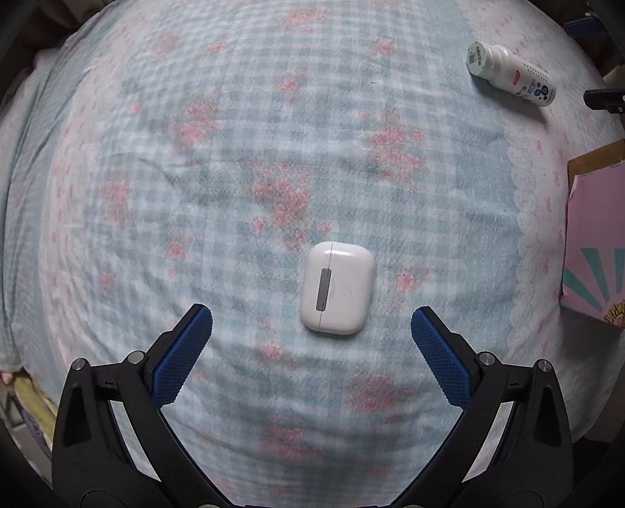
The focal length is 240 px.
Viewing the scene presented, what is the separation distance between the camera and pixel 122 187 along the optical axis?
202 mm

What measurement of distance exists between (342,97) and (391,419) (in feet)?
0.899

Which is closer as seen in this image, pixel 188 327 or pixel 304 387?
pixel 188 327

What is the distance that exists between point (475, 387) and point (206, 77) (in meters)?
0.316

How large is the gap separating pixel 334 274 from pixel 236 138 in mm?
136

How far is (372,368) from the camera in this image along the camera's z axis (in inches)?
6.25

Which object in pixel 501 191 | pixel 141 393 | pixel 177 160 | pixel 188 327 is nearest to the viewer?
pixel 141 393

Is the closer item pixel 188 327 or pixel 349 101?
pixel 188 327

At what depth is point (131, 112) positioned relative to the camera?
206mm

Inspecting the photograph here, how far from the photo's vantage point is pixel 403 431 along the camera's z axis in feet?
0.507

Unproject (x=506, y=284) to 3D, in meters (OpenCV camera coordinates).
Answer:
(0.163, 0.036, 0.152)

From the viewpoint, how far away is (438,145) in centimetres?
15.9

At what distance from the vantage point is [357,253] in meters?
0.155

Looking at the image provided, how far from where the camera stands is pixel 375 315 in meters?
0.160

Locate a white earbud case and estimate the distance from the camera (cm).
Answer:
(336, 288), 15.4 cm

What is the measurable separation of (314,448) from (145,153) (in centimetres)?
33.8

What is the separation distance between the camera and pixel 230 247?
178 millimetres

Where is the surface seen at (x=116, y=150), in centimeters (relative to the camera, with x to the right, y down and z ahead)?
(-23.7, -11.0, 20.4)
